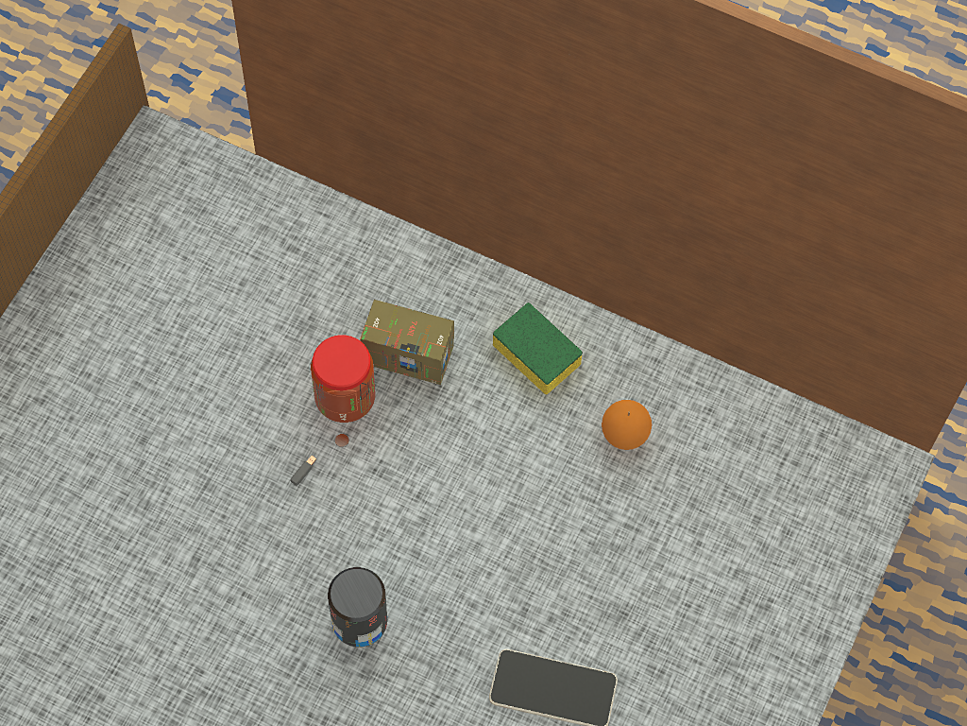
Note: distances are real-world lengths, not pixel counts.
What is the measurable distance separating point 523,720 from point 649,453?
16.44 inches

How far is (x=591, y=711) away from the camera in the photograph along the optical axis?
2.689m

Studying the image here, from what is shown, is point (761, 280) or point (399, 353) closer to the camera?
point (399, 353)

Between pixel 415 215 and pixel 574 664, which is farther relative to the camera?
pixel 415 215

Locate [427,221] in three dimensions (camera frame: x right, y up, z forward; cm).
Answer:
(-9.8, 24.7, 362.5)

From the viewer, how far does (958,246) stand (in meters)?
2.931

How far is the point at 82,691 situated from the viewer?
106.20 inches

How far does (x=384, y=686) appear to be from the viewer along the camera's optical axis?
2.707 meters

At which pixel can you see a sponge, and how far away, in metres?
(536,348), 2.881 metres

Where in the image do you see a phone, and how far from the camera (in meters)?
[552,688], 2.701 meters

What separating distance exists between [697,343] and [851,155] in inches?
28.91

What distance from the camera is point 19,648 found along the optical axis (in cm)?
272.1

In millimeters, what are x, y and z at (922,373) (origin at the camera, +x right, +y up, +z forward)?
(693, -17, 3275)

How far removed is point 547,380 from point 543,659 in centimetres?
39.1

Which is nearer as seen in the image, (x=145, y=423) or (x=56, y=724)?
(x=56, y=724)

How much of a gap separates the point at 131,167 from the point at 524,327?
63.8 cm

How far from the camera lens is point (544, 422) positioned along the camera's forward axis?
113.21 inches

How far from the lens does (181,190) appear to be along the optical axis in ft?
9.930

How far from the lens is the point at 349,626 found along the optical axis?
2652 millimetres
